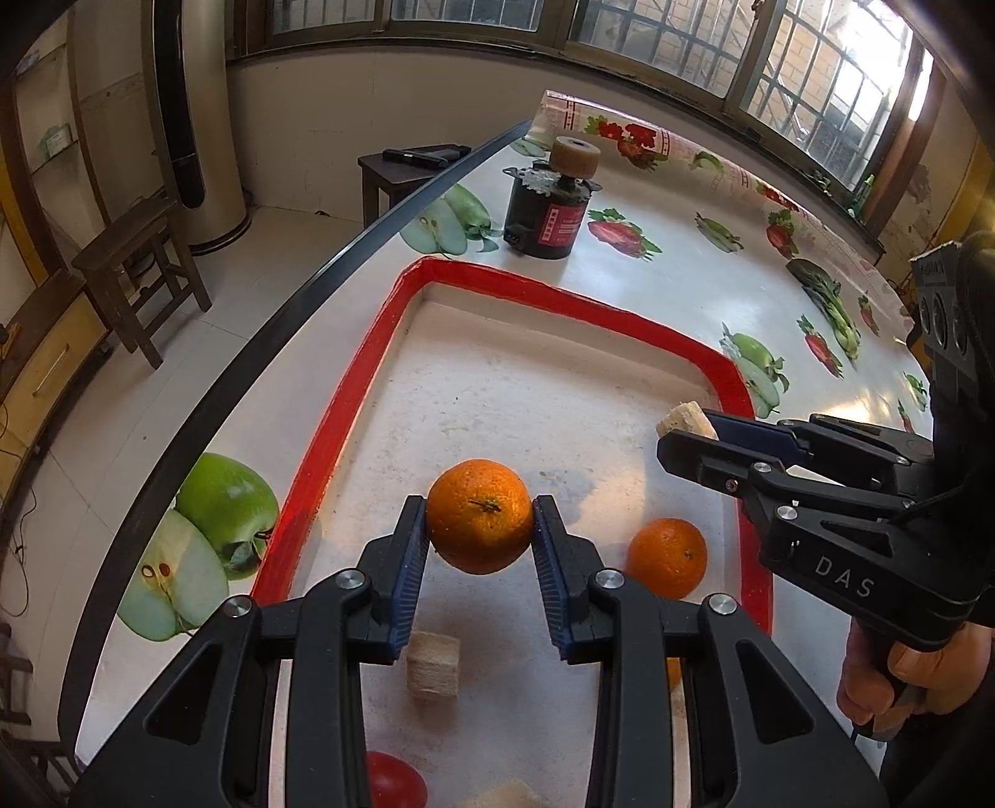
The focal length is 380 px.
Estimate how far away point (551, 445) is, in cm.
17.8
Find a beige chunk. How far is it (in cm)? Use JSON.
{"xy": [433, 654], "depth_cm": 10.4}
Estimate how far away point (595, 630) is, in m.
0.07
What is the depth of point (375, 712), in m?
0.10
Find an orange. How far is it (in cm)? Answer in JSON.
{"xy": [478, 509], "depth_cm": 10.5}
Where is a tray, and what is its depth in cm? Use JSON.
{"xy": [533, 377], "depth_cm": 19.8}
